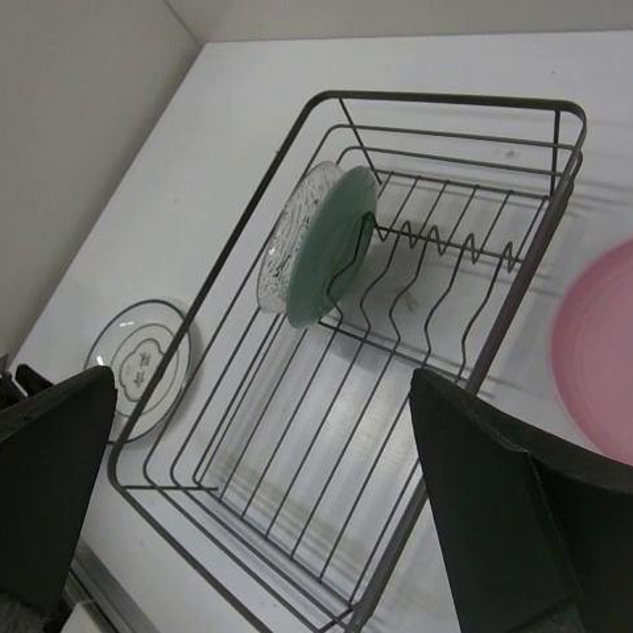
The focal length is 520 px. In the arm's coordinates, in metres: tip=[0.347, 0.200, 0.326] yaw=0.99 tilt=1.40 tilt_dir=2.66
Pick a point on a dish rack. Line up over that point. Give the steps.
Dish rack: at (278, 478)
Spot straight below the gripper: (488, 512)
Gap right in the picture ≈ -0.179 m
Gap up in the picture ≈ 0.043 m
Picture right, in the arm's axes = (cos(yaw), sin(yaw)) = (cos(0.99), sin(0.99)) = (0.549, 0.836)
Picture up, in the arm's axes = (-sin(yaw), cos(yaw)) = (-0.836, 0.549)
Move = gap right × picture right + gap up × picture up = -0.179 × (0.549, 0.836) + 0.043 × (-0.836, 0.549) = (-0.134, -0.126) m
Target = tip + move = (0.347, 0.200) + (-0.134, -0.126) = (0.213, 0.074) m
Length of the move = √((-0.134)² + (-0.126)²) = 0.184 m
Lined up to begin with (within 0.02 m)? 0.184 ≥ 0.02, so no
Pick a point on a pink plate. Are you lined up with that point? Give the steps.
Pink plate: at (621, 329)
Spot straight below the gripper: (488, 512)
Gap right in the picture ≈ 0.118 m
Gap up in the picture ≈ 0.118 m
Picture right, in the arm's axes = (cos(yaw), sin(yaw)) = (cos(0.99), sin(0.99)) = (0.549, 0.836)
Picture up, in the arm's axes = (-sin(yaw), cos(yaw)) = (-0.836, 0.549)
Move = gap right × picture right + gap up × picture up = 0.118 × (0.549, 0.836) + 0.118 × (-0.836, 0.549) = (-0.034, 0.163) m
Target = tip + move = (0.347, 0.200) + (-0.034, 0.163) = (0.313, 0.363) m
Length of the move = √((-0.034)² + 0.163²) = 0.167 m
Lined up (within 0.02 m)? 0.167 ≥ 0.02, so no
